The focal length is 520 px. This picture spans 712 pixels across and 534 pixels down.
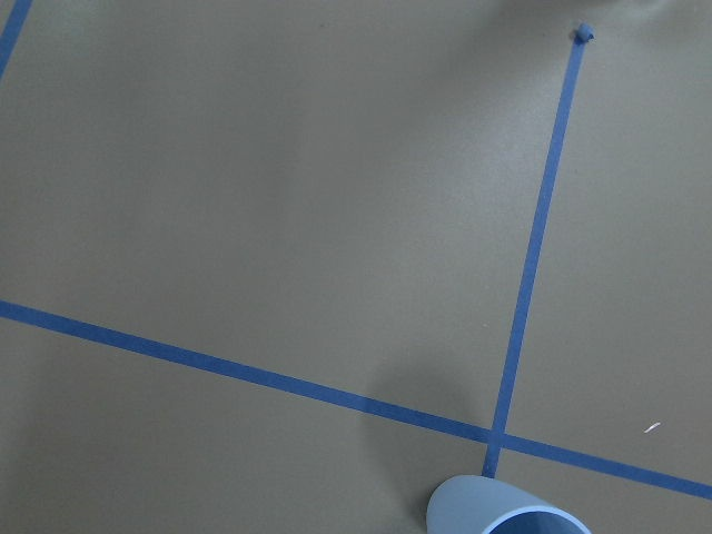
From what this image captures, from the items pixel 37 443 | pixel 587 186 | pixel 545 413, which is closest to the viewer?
pixel 37 443

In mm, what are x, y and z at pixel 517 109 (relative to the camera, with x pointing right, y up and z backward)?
(125, 124, -400)

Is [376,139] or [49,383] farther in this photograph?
[376,139]

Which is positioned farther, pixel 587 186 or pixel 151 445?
pixel 587 186

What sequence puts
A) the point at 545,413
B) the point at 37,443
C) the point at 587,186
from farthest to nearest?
the point at 587,186, the point at 545,413, the point at 37,443

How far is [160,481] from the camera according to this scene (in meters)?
0.331

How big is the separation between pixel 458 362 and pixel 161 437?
207 millimetres

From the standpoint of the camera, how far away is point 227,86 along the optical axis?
1.202ft

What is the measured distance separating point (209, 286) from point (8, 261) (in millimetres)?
127

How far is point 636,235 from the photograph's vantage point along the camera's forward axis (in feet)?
1.328

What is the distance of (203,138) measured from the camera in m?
0.359

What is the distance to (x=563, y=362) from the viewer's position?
38.4 cm

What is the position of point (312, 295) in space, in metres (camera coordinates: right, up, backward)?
(-0.031, -0.018, -0.360)

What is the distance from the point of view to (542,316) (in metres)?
0.385

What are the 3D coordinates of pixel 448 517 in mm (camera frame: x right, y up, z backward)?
(54, -144, -300)

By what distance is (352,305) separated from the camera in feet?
1.192

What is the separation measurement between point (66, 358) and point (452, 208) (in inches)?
11.06

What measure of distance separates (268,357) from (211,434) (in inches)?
2.40

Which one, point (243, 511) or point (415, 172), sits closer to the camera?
point (243, 511)

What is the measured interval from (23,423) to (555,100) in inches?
17.27

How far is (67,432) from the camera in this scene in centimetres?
32.5

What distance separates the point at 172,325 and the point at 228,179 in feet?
0.347

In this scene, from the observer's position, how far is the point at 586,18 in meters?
0.419
